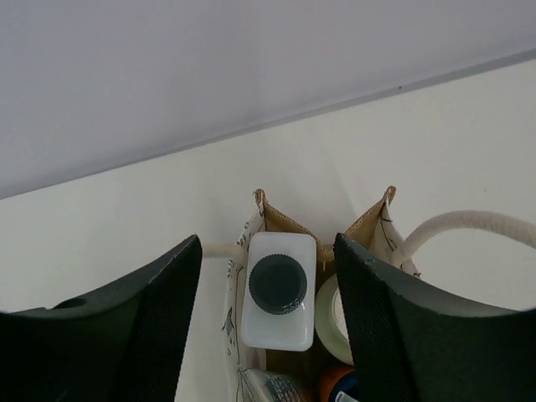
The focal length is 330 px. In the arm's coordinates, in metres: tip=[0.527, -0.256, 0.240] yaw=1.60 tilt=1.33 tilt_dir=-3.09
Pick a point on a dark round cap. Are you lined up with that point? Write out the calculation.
Dark round cap: pixel (278, 289)
Where the gripper would land if lowered vertically: (274, 271)
Error right in the image ≈ 0.003 m
Error up in the image ≈ -0.011 m
Image right, in the arm's axes = (cos(yaw), sin(yaw)) = (cos(1.60), sin(1.60)) = (-0.029, 1.000)
Image up, in the arm's axes = (-sin(yaw), cos(yaw)) = (-1.000, -0.029)
Move = error right × image right + error up × image up = 0.003 × (-0.029, 1.000) + (-0.011) × (-1.000, -0.029) = (0.011, 0.003) m
Goal = tip + move = (0.527, -0.256) + (0.011, 0.003) = (0.538, -0.253) m
Distance to move = √(0.011² + 0.003²) = 0.011 m
Lined up (within 0.02 m)? 0.011 < 0.02, so yes
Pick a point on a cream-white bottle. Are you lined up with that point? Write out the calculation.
Cream-white bottle: pixel (332, 318)
Where the gripper would land if lowered vertically: (274, 271)
Error right in the image ≈ 0.035 m
Error up in the image ≈ -0.025 m
Image right, in the arm's axes = (cos(yaw), sin(yaw)) = (cos(1.60), sin(1.60)) = (-0.029, 1.000)
Image up, in the arm's axes = (-sin(yaw), cos(yaw)) = (-1.000, -0.029)
Move = error right × image right + error up × image up = 0.035 × (-0.029, 1.000) + (-0.025) × (-1.000, -0.029) = (0.024, 0.036) m
Goal = tip + move = (0.527, -0.256) + (0.024, 0.036) = (0.551, -0.220) m
Distance to move = √(0.024² + 0.036²) = 0.043 m
Lined up (within 0.02 m)? 0.043 ≥ 0.02, so no
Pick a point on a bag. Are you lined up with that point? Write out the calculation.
Bag: pixel (368, 224)
Where the gripper would land if lowered vertically: (274, 271)
Error right in the image ≈ 0.068 m
Error up in the image ≈ 0.043 m
Image right, in the arm's axes = (cos(yaw), sin(yaw)) = (cos(1.60), sin(1.60)) = (-0.029, 1.000)
Image up, in the arm's axes = (-sin(yaw), cos(yaw)) = (-1.000, -0.029)
Move = error right × image right + error up × image up = 0.068 × (-0.029, 1.000) + 0.043 × (-1.000, -0.029) = (-0.045, 0.067) m
Goal = tip + move = (0.527, -0.256) + (-0.045, 0.067) = (0.482, -0.189) m
Distance to move = √((-0.045)² + 0.067²) = 0.081 m
Lined up (within 0.02 m)? 0.081 ≥ 0.02, so no
